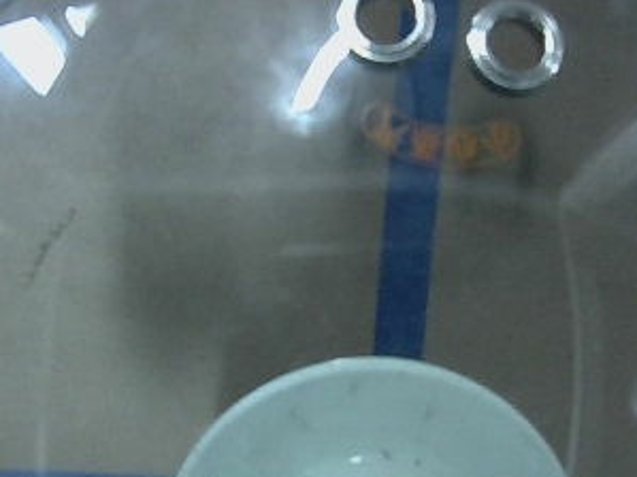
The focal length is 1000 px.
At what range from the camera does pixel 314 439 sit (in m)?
0.156

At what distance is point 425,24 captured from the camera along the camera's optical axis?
7.37 inches

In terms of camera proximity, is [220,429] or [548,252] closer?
[220,429]

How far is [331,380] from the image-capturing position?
0.530 ft

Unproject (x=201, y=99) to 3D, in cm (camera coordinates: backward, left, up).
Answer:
(-18.9, 2.2, 2.6)

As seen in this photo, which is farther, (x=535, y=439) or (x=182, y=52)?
(x=182, y=52)

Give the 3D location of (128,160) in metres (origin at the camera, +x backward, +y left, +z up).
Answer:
(-0.191, 0.036, 0.015)

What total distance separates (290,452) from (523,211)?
0.231 feet

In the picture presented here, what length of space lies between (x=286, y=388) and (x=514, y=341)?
59 mm

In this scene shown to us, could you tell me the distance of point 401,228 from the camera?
0.638 ft

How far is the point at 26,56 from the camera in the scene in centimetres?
18.7

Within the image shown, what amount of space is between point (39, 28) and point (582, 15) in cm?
10.0

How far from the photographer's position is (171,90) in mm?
188

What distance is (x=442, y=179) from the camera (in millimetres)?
193

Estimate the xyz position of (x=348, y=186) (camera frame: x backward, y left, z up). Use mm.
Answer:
(-193, -6, 10)

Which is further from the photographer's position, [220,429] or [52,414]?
[52,414]

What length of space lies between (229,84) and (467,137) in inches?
1.82

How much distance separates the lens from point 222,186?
192mm

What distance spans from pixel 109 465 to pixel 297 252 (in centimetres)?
5.9

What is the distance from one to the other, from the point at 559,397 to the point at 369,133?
0.066 meters

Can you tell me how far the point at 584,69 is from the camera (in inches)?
7.47
